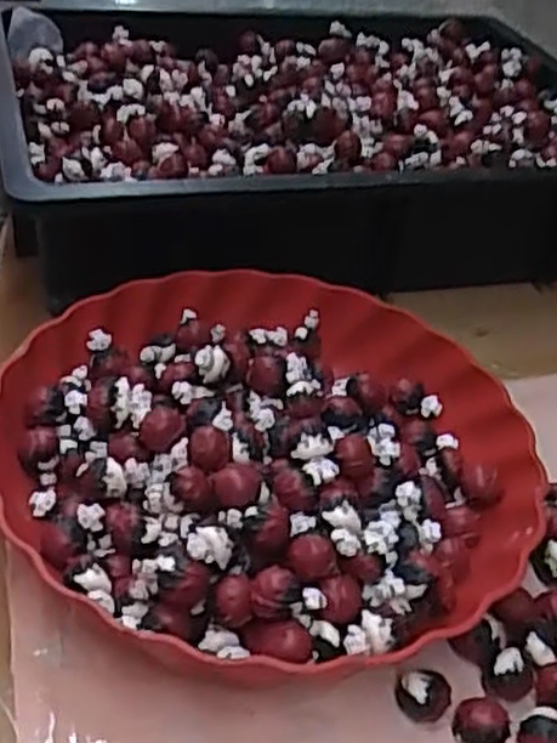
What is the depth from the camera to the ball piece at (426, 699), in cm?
34.0
